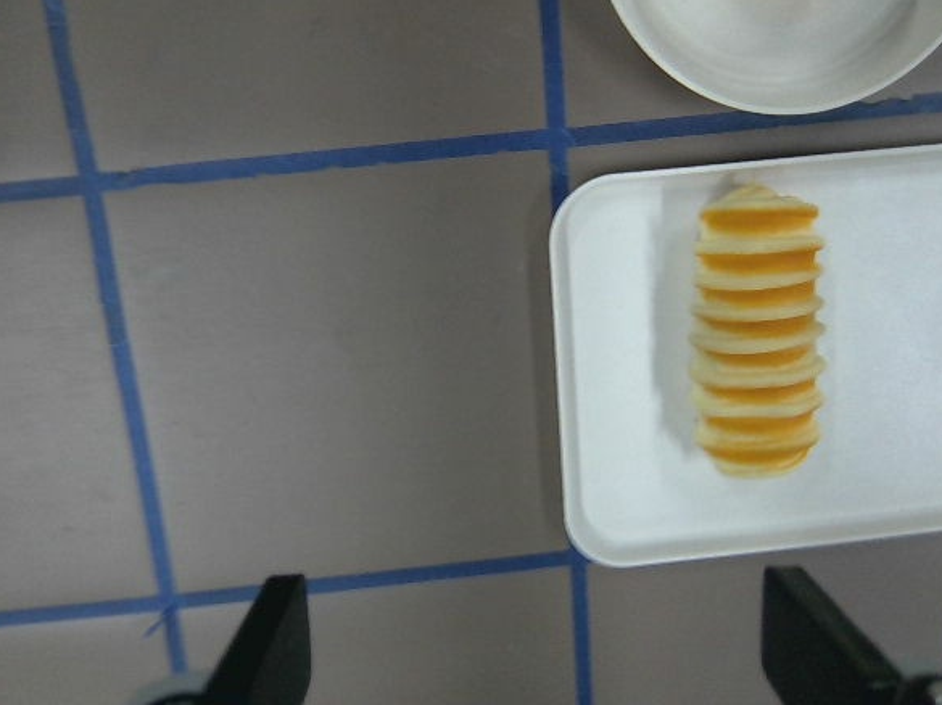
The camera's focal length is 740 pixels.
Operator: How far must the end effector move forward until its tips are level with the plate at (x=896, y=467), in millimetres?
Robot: 269 mm
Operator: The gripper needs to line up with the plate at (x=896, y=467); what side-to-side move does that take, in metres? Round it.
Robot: Right 0.23 m
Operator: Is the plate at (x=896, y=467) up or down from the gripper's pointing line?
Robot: Down
